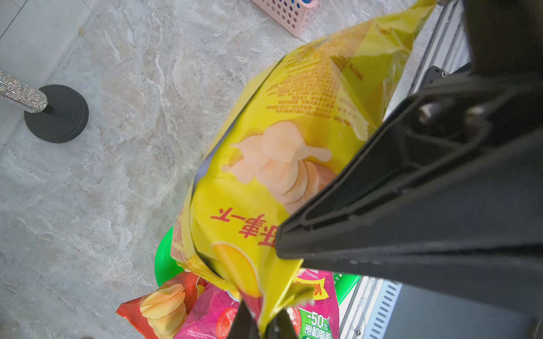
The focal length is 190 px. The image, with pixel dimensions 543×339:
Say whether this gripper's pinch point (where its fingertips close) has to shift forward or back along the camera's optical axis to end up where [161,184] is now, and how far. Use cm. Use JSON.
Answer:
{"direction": "forward", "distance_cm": 29.1}

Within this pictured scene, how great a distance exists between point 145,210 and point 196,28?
15.27 inches

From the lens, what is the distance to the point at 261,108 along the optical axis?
0.11 metres

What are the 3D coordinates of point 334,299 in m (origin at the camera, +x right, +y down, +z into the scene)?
(0.087, 0.141, 0.232)

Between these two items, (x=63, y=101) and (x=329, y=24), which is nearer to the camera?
(x=63, y=101)

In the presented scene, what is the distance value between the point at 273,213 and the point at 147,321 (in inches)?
8.73

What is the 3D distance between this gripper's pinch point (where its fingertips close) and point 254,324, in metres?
0.03

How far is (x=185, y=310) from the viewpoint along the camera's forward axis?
22.4 cm

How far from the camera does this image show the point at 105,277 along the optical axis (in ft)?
1.19

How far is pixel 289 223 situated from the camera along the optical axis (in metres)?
0.09

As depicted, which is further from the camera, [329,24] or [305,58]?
[329,24]

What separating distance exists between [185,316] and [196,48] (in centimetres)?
46.8

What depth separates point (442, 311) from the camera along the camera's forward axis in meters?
0.41

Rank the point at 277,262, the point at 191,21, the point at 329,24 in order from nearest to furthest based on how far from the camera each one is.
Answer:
1. the point at 277,262
2. the point at 191,21
3. the point at 329,24

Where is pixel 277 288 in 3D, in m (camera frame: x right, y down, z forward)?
(0.005, 0.042, 0.078)

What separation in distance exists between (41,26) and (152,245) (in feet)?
1.50

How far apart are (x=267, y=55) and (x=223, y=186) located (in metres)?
0.42

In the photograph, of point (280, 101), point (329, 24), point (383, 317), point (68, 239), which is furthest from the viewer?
point (329, 24)

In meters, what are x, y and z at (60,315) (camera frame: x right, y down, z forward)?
(-0.378, 0.241, 0.350)

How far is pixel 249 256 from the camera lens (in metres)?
0.09

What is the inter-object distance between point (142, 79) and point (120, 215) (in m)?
0.27

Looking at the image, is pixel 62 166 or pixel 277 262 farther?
pixel 62 166

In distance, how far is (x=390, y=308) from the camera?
15.61 inches

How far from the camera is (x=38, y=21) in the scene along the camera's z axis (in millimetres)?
362

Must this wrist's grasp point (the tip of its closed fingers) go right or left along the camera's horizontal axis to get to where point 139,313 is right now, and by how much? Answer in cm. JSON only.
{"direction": "left", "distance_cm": 14.0}

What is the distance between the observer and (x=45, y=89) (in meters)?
0.37

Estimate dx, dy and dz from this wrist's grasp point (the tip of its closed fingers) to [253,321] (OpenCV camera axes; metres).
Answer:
(-0.004, 0.000, -0.024)
